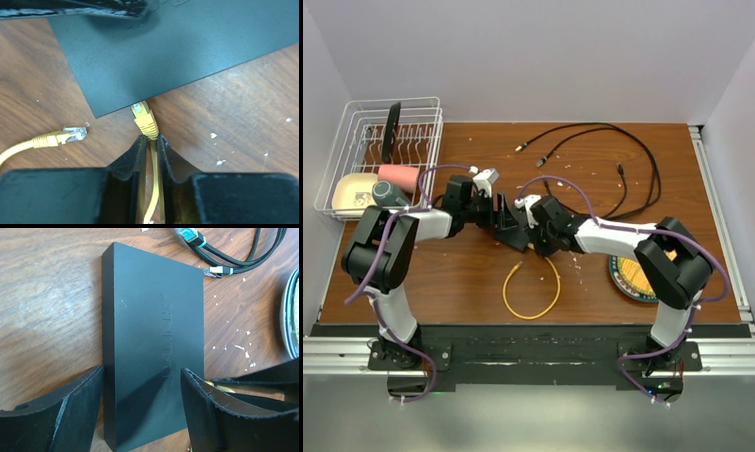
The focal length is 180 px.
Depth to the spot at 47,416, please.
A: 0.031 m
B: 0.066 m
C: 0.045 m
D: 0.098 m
B

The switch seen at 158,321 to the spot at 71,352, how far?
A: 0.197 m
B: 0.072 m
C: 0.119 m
B

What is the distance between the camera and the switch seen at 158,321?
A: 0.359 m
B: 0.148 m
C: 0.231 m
B

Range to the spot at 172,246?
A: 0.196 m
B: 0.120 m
A

